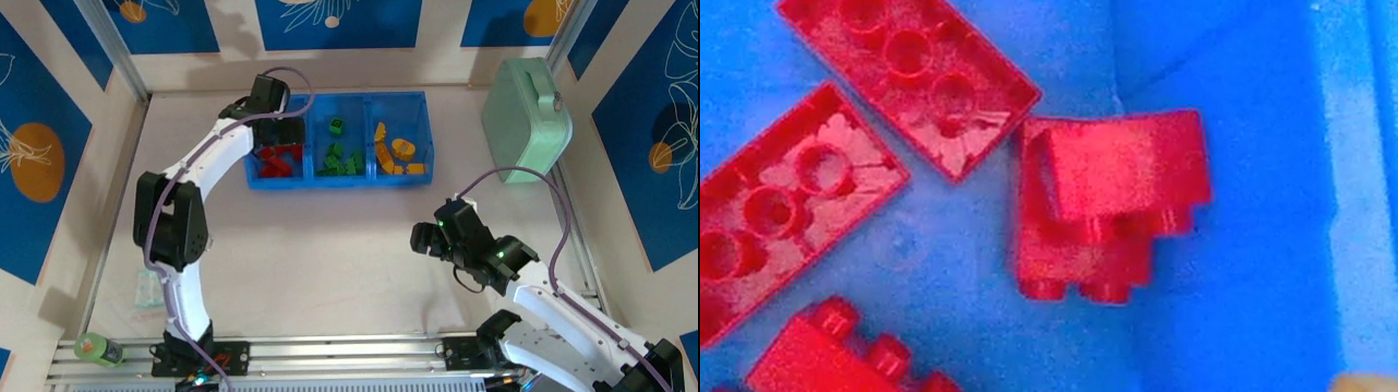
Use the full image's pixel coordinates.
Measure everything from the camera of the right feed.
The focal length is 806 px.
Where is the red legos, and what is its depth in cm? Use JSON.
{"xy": [907, 52], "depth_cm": 20.7}
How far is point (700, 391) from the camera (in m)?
0.203
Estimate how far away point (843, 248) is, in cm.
21.2
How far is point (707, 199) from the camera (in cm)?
19.2
